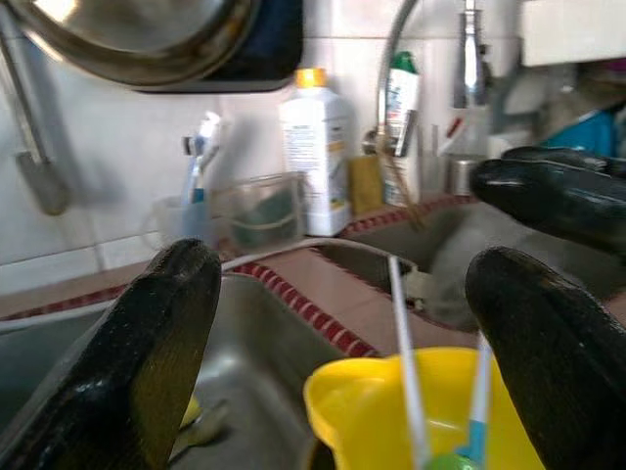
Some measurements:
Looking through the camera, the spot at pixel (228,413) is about 18 inches away.
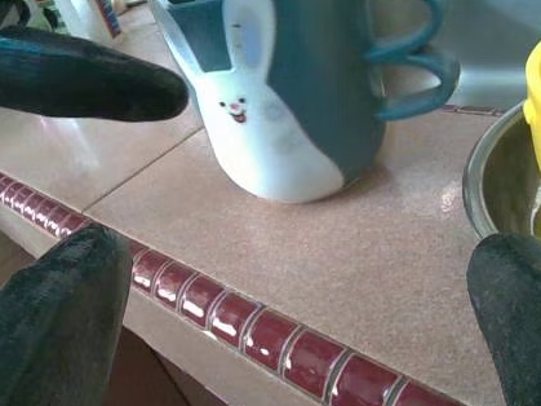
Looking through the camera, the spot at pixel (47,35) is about 6 inches away.
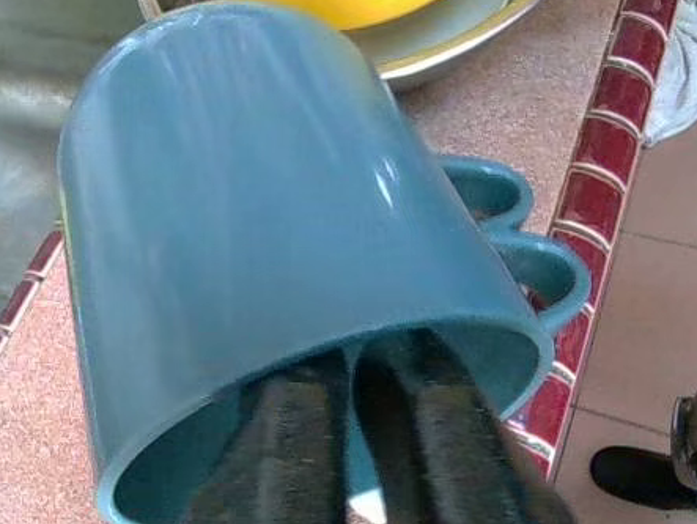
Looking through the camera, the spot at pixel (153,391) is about 3 inches away.
